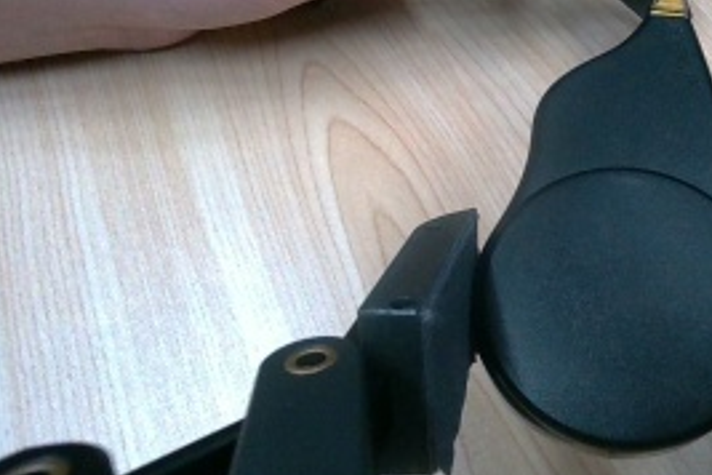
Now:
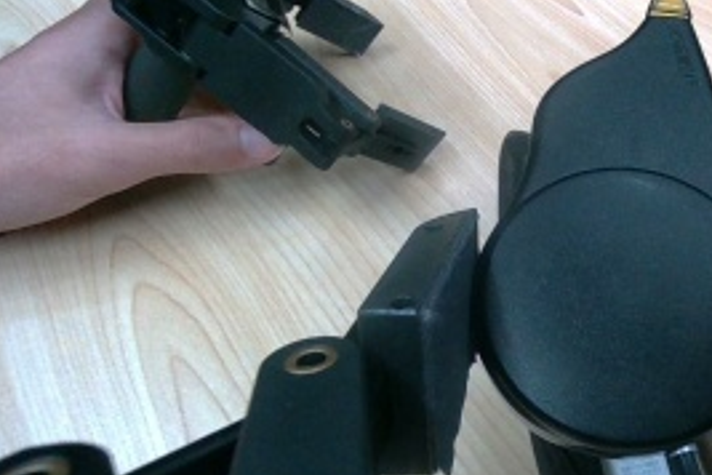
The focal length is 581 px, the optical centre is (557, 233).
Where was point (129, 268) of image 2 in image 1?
[322, 99]
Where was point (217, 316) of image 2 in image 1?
[424, 169]
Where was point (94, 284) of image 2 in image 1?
[284, 113]
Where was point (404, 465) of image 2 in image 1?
on the gripper
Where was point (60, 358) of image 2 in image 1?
[250, 193]
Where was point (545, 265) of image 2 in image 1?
moved
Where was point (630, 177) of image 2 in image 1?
moved
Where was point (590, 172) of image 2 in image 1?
moved
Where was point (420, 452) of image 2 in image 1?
on the gripper
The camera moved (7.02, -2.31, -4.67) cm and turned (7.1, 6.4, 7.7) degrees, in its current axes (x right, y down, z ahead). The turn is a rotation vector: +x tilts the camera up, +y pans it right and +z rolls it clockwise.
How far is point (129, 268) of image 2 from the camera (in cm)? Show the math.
Same point in image 1: (322, 99)
Lens distortion: small
Corrected for the turn = (322, 99) rotated by (-7.1, -6.4, -7.7) degrees = (236, 206)
Parallax in x = 236 − 129 = 107 px
Pixels from centre = 236 − 557 = -321 px
Depth = (focal length × move right − pixels from centre × move ahead) / parallax = (581 × 7.02 − (-321) × (-4.67)) / 107 = (4078.62 − 1499.07) / 107 = 2579.55 / 107 = 24.1 cm
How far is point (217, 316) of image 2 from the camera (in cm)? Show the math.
Same point in image 1: (424, 169)
Lens distortion: small
Corrected for the turn = (424, 169) rotated by (-7.1, -6.4, -7.7) degrees = (352, 264)
Parallax in x = 352 − 217 = 135 px
Pixels from centre = 352 − 557 = -205 px
Depth = (focal length × move right − pixels from centre × move ahead) / parallax = (581 × 7.02 − (-205) × (-4.67)) / 135 = (4078.62 − 957.35) / 135 = 3121.27 / 135 = 23.1 cm
